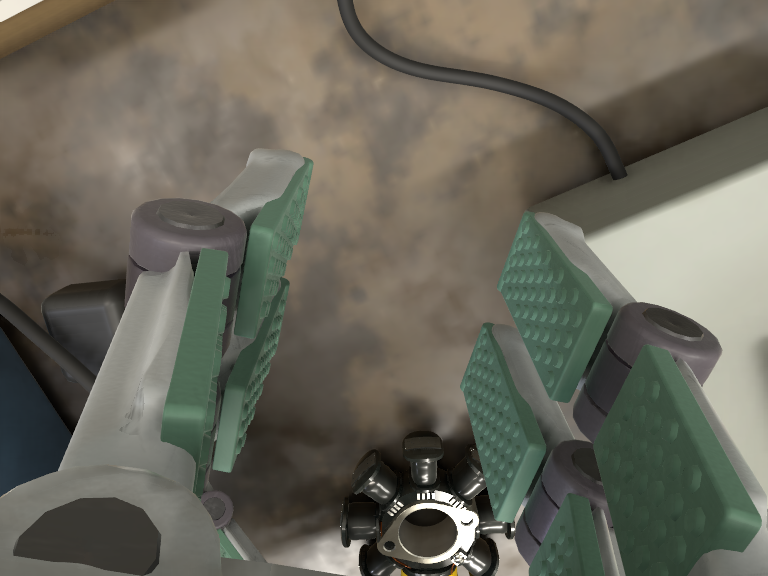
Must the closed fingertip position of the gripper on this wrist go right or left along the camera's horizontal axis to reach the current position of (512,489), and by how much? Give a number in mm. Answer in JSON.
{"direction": "right", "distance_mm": 22}

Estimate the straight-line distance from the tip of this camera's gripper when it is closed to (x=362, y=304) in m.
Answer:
0.160

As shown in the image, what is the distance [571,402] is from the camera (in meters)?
0.303

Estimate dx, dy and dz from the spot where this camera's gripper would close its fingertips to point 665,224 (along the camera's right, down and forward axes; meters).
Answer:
(0.090, -0.027, 0.067)

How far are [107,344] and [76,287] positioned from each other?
0.029 m

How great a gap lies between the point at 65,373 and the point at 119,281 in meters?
0.044

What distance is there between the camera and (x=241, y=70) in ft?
0.847

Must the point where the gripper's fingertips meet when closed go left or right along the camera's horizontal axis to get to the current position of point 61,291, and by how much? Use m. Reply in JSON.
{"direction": "left", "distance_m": 0.134}

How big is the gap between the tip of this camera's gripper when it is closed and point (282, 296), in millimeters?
27

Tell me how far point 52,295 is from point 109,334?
2.9 cm

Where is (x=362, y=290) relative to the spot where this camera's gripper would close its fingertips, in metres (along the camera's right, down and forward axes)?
(-0.013, -0.005, 0.158)

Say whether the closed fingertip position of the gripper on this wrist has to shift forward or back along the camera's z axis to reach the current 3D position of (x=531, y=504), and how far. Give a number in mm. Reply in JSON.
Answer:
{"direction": "back", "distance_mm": 18}

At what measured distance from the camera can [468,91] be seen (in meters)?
0.260

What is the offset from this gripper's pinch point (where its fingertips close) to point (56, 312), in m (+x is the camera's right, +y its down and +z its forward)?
(-0.133, 0.004, 0.108)

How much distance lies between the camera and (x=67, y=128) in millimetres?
265

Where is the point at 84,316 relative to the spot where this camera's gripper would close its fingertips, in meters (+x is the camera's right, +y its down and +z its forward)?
(-0.121, 0.005, 0.107)

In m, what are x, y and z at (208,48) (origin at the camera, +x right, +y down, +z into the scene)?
(-0.075, -0.103, 0.256)

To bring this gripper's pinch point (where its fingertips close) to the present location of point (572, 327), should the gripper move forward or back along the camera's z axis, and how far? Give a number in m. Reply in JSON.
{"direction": "back", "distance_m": 0.028}

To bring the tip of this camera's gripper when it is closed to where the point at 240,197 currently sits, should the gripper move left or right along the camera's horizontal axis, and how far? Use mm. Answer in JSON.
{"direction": "left", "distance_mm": 26}

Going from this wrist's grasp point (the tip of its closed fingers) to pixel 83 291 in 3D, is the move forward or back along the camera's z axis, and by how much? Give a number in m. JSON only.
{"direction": "forward", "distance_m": 0.110}
